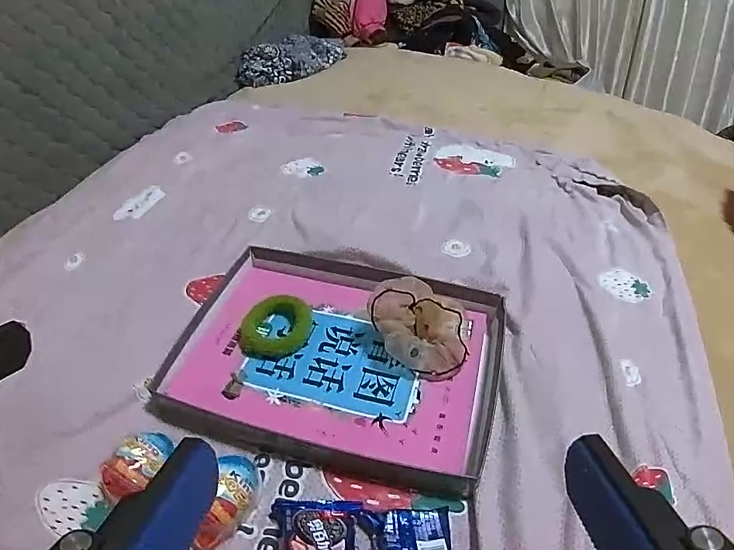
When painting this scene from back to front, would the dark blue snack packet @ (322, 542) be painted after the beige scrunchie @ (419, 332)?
yes
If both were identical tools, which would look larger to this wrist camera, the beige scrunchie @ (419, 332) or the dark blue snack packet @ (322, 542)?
the dark blue snack packet
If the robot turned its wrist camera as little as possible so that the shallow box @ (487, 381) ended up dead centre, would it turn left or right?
right
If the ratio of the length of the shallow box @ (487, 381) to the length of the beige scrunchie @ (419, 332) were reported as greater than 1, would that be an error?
no
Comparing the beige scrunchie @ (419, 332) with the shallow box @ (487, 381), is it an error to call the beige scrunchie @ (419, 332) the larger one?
yes
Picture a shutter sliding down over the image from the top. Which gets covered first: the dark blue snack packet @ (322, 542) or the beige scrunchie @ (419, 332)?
the beige scrunchie
